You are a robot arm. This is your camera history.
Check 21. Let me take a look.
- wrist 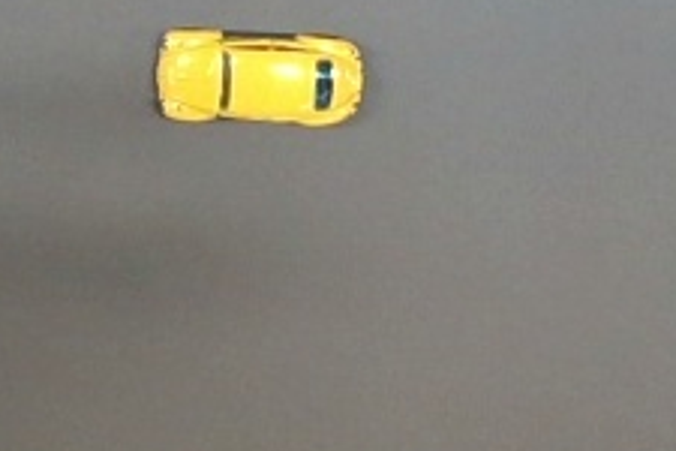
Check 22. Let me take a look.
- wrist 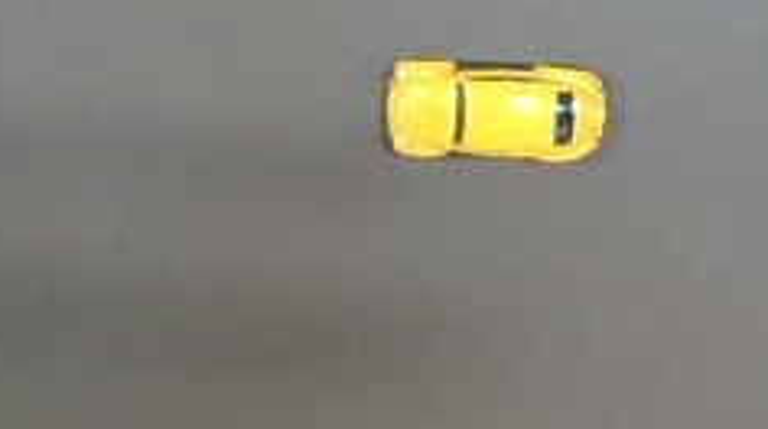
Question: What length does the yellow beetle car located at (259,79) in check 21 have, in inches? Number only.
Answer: 4.2

